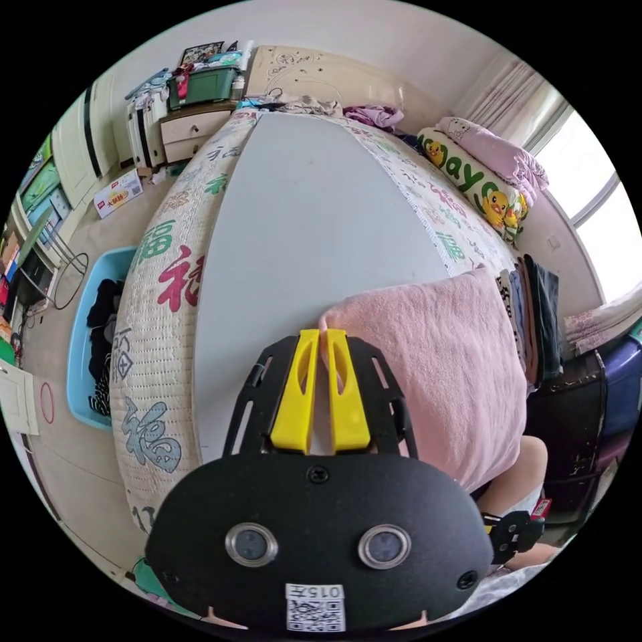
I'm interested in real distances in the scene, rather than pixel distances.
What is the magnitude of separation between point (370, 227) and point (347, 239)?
0.075 metres

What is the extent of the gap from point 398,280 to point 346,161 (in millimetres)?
453

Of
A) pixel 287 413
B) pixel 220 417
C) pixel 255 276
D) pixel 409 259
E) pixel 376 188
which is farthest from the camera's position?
pixel 376 188

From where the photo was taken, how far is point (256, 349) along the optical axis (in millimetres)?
189

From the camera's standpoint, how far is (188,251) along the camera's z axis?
221 mm

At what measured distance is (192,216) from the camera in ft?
0.819

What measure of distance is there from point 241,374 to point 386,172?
2.331ft

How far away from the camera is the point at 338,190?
0.345 m

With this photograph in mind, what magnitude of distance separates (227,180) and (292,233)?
244 mm

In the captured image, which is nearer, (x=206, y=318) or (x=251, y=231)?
(x=206, y=318)

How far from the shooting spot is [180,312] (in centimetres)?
19.0

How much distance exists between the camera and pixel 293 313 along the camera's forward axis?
0.706ft

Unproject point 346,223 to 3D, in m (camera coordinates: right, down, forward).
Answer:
(0.040, -0.185, 0.305)

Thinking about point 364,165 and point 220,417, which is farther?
point 364,165

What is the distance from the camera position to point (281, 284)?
224mm

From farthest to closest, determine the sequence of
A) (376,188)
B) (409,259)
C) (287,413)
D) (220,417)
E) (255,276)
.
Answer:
(376,188) → (409,259) → (255,276) → (220,417) → (287,413)

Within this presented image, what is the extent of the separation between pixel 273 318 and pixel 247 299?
39 mm

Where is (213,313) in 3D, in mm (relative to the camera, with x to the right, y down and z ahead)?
(-123, -15, 189)

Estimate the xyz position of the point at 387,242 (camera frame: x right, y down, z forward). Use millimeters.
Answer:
(118, -156, 318)

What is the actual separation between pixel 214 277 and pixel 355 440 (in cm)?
22.8

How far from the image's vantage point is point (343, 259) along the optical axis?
26.8cm

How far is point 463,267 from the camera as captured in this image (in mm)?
405

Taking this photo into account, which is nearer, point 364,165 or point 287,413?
point 287,413
